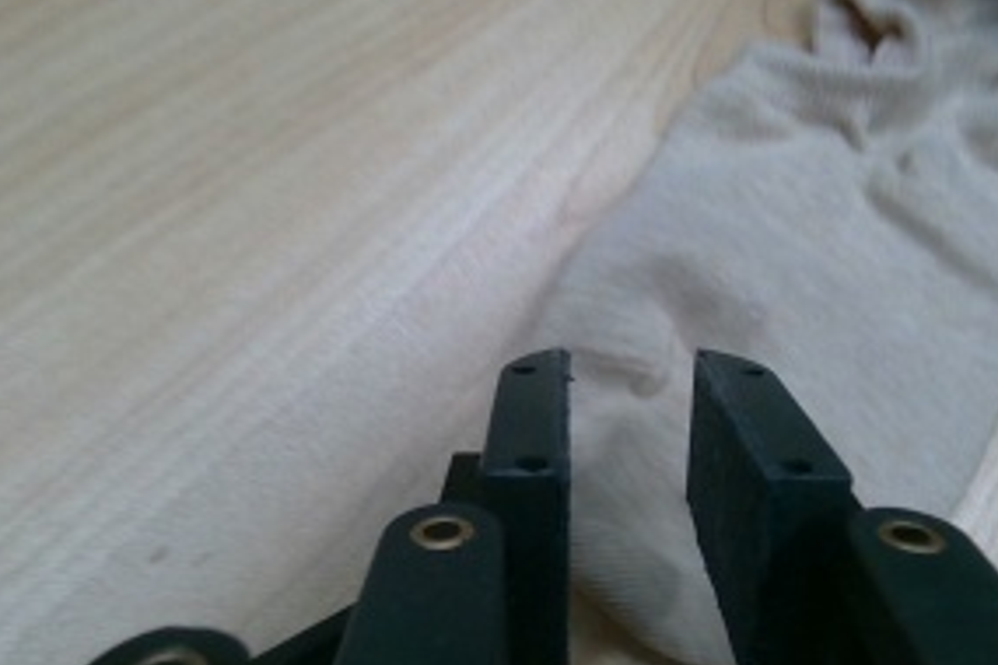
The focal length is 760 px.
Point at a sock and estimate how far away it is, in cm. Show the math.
Pixel: (842, 236)
Opposite edges: (653, 167), (992, 426)
Apparent size = √((992 − 653)² + (426 − 167)²) = 427 px
Actual size ≈ 7.8 cm
Depth = focal length × actual size ÷ apparent size = 760 × 7.8 ÷ 427 = 13.9 cm
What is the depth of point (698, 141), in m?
0.15
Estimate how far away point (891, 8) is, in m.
0.16
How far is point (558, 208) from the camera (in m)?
0.15
